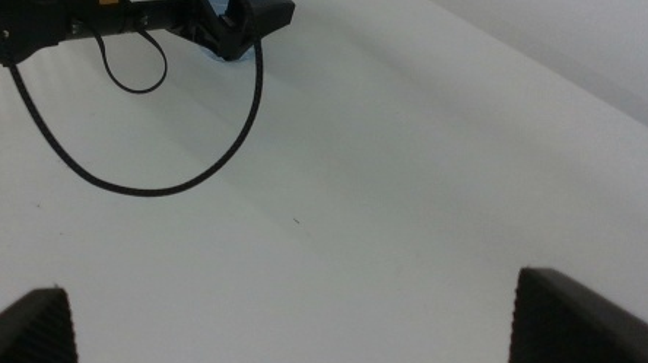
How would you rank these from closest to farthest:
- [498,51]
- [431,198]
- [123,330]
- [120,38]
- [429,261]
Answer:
[123,330], [429,261], [431,198], [120,38], [498,51]

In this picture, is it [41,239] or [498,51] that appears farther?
[498,51]

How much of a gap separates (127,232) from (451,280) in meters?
0.249

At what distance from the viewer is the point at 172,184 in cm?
52.2

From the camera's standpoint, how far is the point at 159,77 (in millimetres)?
579

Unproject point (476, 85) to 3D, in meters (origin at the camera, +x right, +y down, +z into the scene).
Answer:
(0.143, -0.091, 0.638)

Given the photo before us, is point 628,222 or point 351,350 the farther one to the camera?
point 628,222

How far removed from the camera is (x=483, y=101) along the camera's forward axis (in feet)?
2.061

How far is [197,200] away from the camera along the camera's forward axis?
0.517 meters

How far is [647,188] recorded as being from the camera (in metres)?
0.596

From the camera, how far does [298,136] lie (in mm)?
569

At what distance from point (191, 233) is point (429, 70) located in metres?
0.285

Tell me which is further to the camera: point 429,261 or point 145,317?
point 429,261

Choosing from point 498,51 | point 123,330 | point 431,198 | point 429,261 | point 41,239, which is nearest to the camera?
point 123,330

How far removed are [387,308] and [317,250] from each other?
67mm

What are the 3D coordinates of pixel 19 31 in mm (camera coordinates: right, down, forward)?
(-201, -99, 419)

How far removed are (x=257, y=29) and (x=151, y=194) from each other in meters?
0.164

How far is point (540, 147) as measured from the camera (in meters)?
0.604

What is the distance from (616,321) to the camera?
0.343ft

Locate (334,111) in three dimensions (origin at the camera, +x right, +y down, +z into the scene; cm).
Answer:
(1.0, -6.3, 59.1)

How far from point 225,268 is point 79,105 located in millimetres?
201

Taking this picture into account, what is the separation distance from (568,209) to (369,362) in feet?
0.732

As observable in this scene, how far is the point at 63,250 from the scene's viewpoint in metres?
0.478
